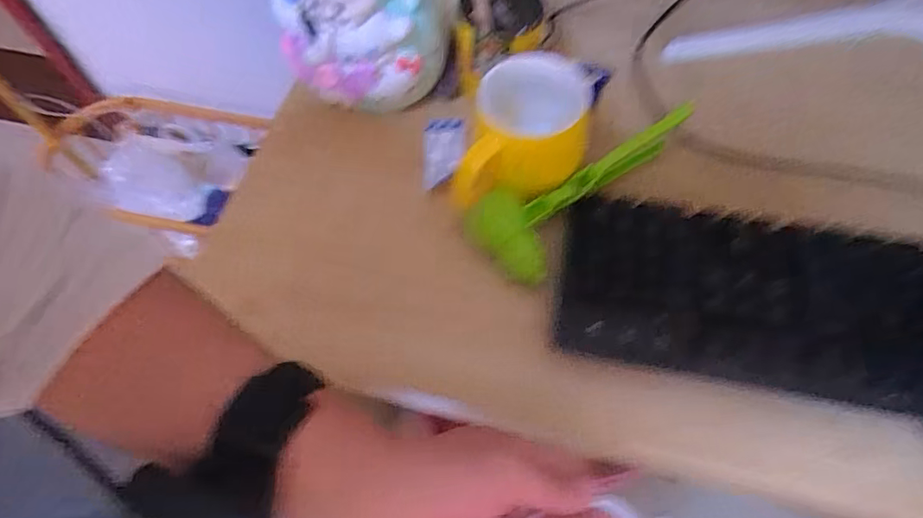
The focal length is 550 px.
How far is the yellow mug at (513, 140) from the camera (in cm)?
42.4
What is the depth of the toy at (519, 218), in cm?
42.8
